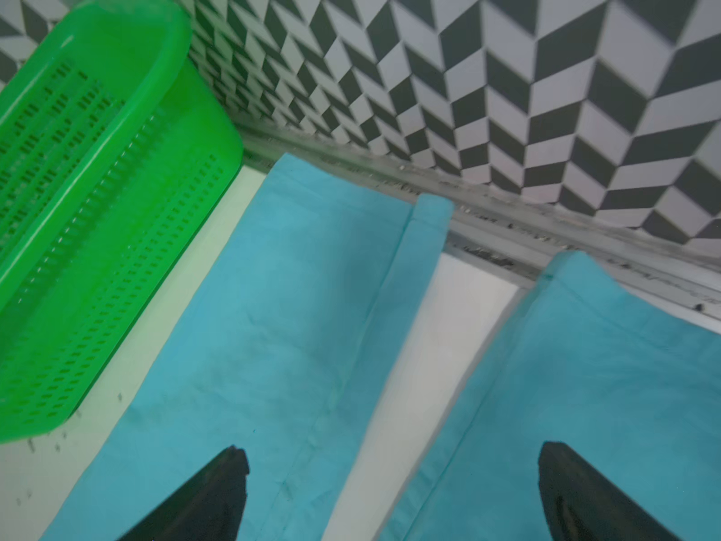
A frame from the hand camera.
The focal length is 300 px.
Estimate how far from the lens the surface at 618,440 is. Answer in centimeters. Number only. 13.5
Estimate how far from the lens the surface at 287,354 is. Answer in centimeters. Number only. 20.9
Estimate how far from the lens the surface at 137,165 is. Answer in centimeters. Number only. 22.2
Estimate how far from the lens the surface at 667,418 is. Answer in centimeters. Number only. 13.3
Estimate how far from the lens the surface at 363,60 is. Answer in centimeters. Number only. 21.7
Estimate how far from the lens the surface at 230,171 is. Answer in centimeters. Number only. 28.9
